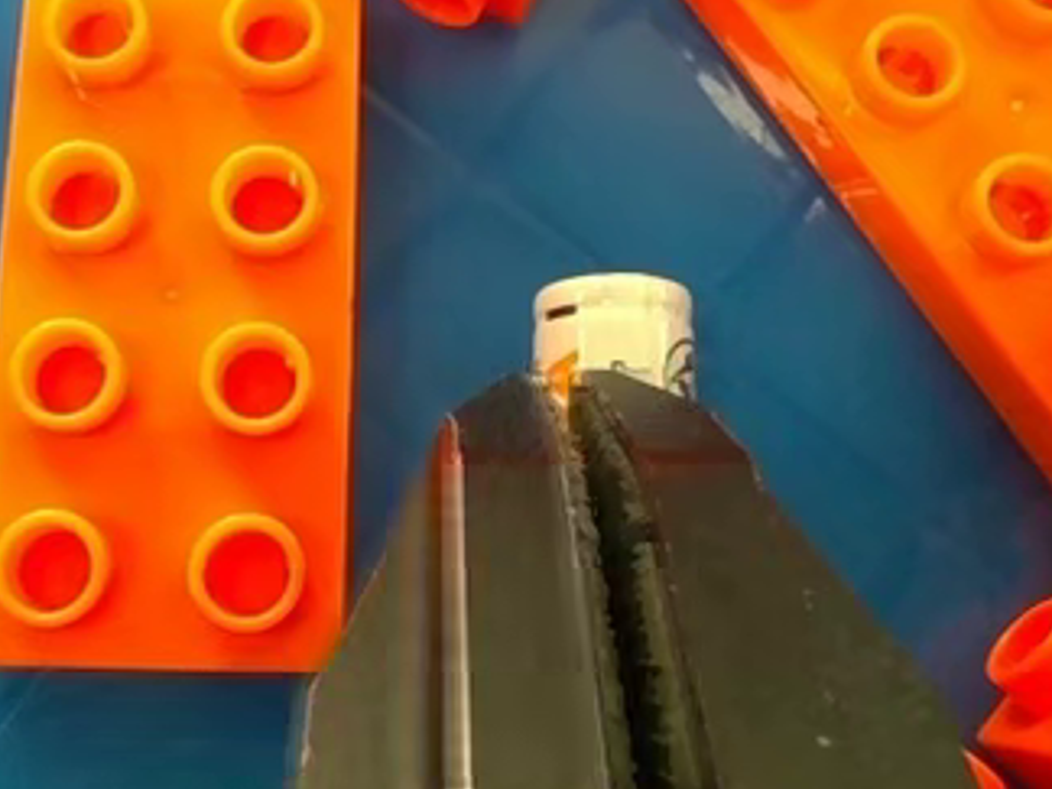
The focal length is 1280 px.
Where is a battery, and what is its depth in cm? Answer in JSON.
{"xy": [615, 319], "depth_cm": 11.2}
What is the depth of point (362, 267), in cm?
12.0
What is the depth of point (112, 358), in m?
0.11
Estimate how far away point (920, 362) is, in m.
0.12
